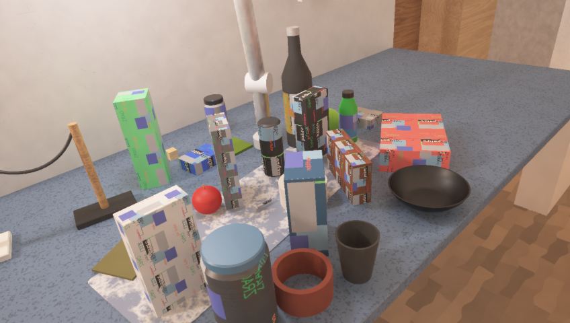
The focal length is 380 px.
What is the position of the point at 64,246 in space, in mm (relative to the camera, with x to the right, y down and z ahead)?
(-430, 166, 735)

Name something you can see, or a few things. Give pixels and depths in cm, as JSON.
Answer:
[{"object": "box", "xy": [143, 137], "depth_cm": 83.3}]

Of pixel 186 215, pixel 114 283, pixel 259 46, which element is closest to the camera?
pixel 186 215

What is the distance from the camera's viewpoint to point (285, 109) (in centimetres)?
97.0

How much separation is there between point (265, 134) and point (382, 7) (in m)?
1.167

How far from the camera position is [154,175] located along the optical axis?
88.2 centimetres

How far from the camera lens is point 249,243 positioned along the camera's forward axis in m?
0.470

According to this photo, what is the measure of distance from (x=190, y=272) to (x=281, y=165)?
0.366 metres

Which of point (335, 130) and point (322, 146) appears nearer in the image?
point (335, 130)

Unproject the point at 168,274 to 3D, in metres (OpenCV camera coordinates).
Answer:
(-0.170, 0.165, 0.551)

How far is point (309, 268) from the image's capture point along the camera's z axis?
61.1cm

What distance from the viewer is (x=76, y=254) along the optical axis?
2.337 ft

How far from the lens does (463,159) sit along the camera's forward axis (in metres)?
0.881

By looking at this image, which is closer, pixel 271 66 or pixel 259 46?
pixel 259 46

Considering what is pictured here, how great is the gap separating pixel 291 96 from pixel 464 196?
0.451 m

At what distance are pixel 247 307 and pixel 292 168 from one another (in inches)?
8.70

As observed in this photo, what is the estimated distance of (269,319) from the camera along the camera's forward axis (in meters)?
0.506

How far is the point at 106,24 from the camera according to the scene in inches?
37.80
